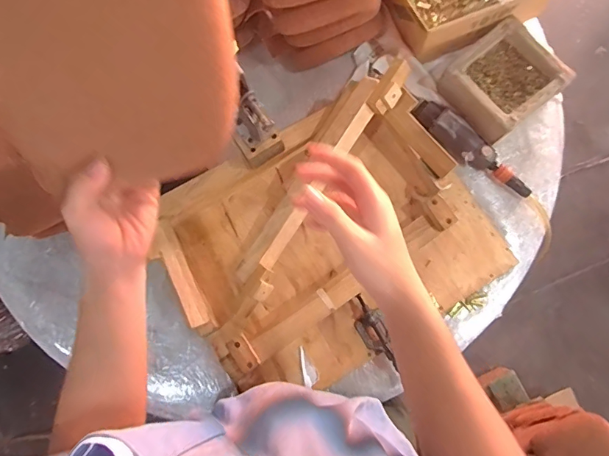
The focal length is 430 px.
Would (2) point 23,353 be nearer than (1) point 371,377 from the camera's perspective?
No

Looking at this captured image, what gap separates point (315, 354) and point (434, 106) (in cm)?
49.6

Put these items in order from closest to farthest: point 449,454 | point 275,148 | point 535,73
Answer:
point 449,454 → point 275,148 → point 535,73

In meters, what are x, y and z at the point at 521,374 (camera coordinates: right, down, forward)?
(0.752, 0.507, 1.477)

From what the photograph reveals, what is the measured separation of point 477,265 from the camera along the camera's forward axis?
2.479 feet

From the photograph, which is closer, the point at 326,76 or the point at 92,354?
the point at 92,354

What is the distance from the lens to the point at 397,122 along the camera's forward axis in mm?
741

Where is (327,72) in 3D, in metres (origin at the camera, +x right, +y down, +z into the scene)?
(0.046, -0.311, 0.853)

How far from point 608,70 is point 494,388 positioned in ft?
4.630

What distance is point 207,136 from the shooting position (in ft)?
1.287

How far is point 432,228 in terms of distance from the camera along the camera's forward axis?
0.737 meters

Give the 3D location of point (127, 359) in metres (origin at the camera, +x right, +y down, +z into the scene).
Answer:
(-0.188, 0.139, 0.454)

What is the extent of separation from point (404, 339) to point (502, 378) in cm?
112.2

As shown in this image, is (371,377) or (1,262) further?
(1,262)

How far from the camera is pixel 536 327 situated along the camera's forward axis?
4.979 ft

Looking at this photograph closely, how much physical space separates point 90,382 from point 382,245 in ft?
1.082

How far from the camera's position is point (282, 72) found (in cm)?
84.4

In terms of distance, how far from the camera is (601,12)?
1.826 meters

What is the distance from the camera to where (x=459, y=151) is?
79.6 centimetres

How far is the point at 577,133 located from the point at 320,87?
1.356m

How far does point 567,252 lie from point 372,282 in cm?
143.3

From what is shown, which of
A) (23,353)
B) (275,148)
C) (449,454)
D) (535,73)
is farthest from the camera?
(23,353)

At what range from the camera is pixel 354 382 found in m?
0.732
